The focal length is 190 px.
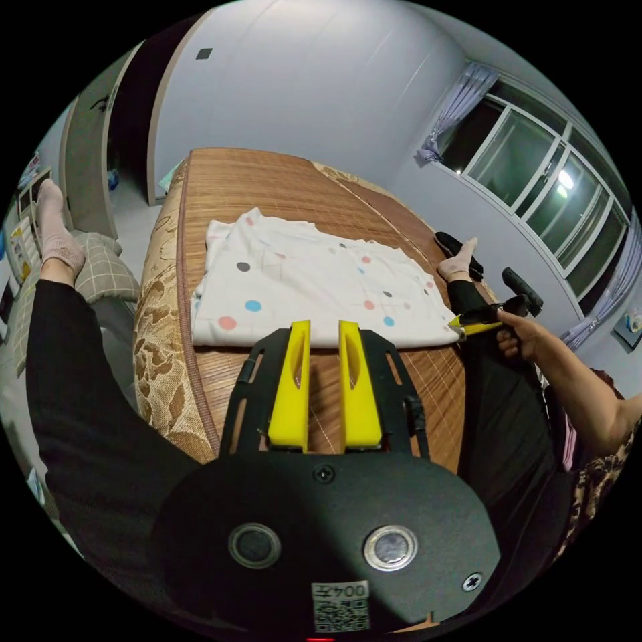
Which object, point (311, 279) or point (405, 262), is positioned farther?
point (405, 262)

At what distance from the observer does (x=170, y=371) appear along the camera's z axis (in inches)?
7.65

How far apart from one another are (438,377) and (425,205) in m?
2.892

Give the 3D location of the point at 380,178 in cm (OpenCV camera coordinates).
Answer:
(90.7, -232.1, 233.0)

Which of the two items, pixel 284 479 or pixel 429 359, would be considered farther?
pixel 429 359

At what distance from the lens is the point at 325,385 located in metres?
0.268

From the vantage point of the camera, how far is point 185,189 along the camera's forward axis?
0.421 meters

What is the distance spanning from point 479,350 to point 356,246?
1.522 ft

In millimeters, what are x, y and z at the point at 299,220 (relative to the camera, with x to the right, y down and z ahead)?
(-72, -328, 526)

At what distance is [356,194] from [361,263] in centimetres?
90.8

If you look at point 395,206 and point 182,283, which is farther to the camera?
point 395,206

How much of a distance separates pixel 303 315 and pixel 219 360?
136mm

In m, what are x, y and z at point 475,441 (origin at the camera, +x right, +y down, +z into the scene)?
(0.335, 0.251, 0.286)

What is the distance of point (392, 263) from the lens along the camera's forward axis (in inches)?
20.30

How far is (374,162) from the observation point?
205.6 centimetres

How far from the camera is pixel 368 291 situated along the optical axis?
1.265 ft

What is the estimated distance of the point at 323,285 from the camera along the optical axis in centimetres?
33.2

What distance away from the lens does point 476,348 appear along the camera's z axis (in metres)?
0.440

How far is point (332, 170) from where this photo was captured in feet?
4.131

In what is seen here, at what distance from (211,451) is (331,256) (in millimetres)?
411

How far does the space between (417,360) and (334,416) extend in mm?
238

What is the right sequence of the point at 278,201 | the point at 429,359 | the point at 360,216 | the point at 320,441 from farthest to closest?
the point at 360,216, the point at 278,201, the point at 429,359, the point at 320,441

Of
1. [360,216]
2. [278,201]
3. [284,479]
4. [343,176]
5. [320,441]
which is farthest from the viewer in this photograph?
[343,176]
